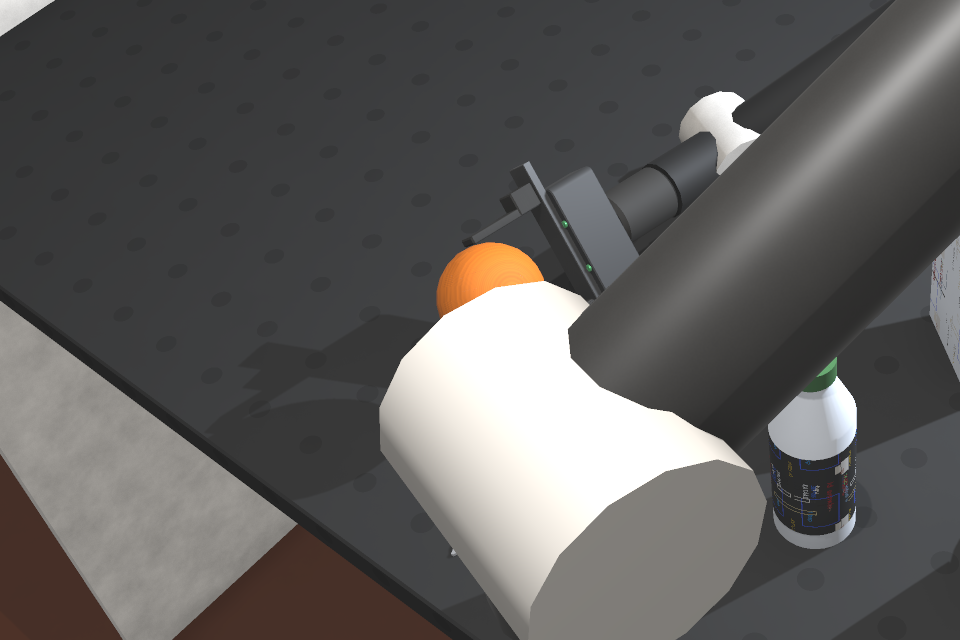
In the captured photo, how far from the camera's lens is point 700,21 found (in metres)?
1.338

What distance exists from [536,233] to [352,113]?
24.7cm

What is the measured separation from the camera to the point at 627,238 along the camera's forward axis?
3.360 ft

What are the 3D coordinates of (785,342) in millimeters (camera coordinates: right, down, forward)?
(106, 8, 519)

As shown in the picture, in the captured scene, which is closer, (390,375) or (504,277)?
(504,277)

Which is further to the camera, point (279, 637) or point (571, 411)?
point (279, 637)

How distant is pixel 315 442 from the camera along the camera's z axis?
107.9cm

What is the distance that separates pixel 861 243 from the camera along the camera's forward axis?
515mm

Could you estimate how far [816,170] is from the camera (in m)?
0.517

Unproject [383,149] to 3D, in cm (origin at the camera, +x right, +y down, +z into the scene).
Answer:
(-8.3, -14.8, 129.4)

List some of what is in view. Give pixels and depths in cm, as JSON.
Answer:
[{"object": "bottle", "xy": [815, 464], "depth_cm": 88.1}]

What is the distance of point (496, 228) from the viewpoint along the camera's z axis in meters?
0.995

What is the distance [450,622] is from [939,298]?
0.398m

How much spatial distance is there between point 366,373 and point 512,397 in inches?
23.71

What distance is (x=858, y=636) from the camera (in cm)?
89.7

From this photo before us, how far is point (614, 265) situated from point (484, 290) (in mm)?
109

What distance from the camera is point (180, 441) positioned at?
197.6 cm

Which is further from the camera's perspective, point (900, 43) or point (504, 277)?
point (504, 277)
